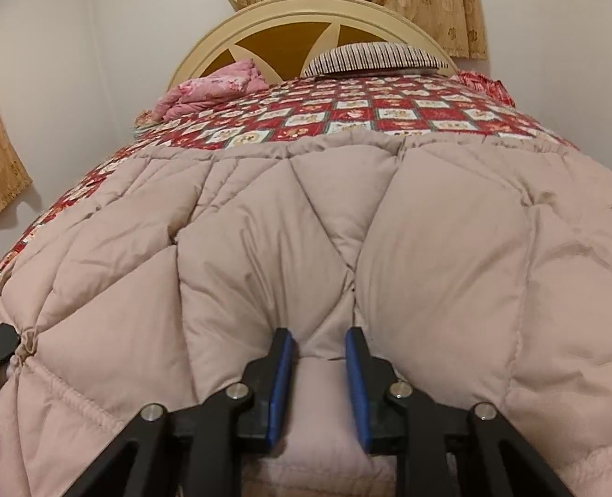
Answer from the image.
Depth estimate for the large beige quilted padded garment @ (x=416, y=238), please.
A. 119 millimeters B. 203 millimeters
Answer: A.
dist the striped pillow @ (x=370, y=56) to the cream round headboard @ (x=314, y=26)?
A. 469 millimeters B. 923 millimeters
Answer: A.
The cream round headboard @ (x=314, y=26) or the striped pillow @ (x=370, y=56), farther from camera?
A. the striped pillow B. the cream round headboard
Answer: B.
